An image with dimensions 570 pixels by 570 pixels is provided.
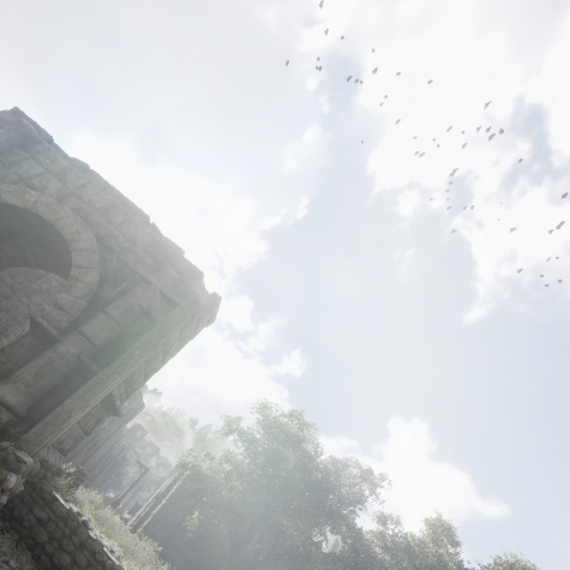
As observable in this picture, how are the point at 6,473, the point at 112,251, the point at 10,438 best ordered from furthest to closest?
1. the point at 112,251
2. the point at 10,438
3. the point at 6,473

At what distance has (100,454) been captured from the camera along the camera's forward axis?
203ft

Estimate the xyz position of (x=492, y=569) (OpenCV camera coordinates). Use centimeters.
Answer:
(707, 971, 1202)

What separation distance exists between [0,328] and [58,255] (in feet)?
34.0

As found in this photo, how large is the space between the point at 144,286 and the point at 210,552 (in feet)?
62.5

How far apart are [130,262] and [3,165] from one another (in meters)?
4.04

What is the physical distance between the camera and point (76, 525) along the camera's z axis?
708 cm

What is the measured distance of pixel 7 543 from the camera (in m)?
6.16

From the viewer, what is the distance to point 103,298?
929 cm

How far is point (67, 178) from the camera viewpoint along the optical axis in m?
10.7

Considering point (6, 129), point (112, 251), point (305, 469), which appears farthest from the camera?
point (305, 469)

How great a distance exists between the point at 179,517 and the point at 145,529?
5.73 ft

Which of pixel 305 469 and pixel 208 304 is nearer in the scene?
pixel 208 304

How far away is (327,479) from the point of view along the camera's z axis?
1636 centimetres

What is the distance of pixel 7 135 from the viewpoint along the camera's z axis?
34.9ft

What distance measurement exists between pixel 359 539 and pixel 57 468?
13.7 m

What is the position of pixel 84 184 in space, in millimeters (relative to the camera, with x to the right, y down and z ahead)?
(-5280, -2619, 10807)

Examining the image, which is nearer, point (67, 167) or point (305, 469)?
point (67, 167)

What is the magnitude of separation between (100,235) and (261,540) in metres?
13.4

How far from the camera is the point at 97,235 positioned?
10107 mm

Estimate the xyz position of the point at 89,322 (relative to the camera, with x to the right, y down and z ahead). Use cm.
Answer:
(-424, 86, 868)

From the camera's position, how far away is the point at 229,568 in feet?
49.5

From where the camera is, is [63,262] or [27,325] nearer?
[63,262]
